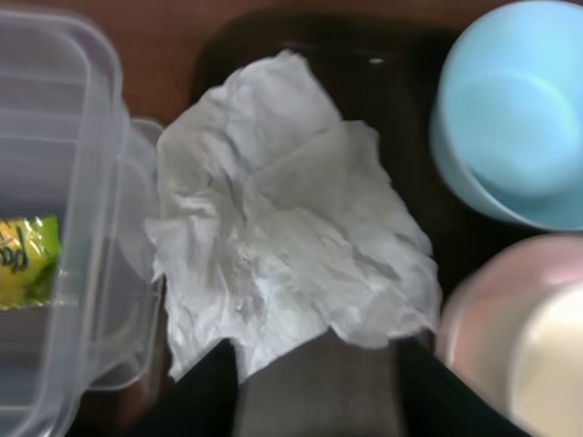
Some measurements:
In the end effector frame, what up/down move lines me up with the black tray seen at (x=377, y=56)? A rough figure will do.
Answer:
56 mm up
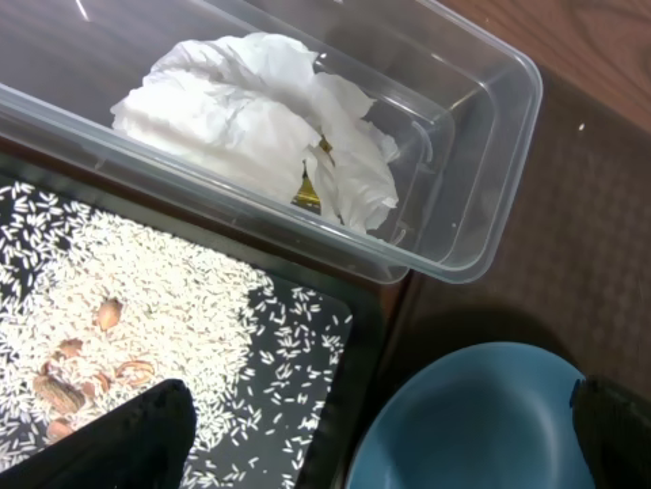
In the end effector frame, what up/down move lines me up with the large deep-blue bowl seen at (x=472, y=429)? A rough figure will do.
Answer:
188 mm down
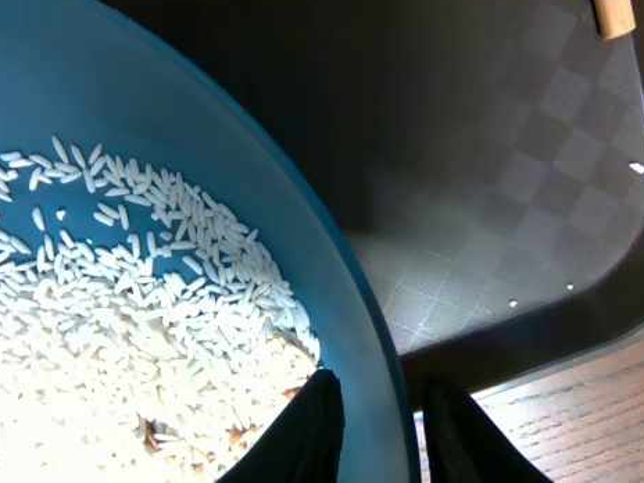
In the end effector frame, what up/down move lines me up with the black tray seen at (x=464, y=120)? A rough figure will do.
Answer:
46 mm up
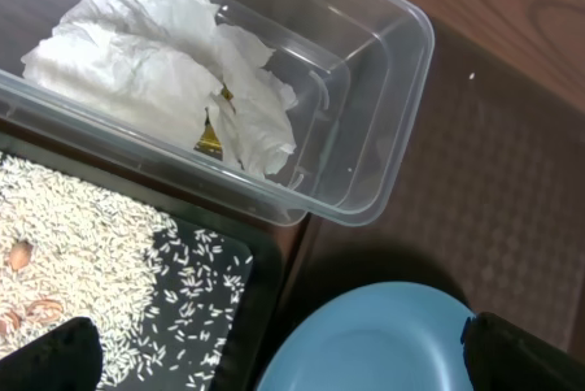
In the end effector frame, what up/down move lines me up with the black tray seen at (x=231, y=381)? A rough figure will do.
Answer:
173 mm down
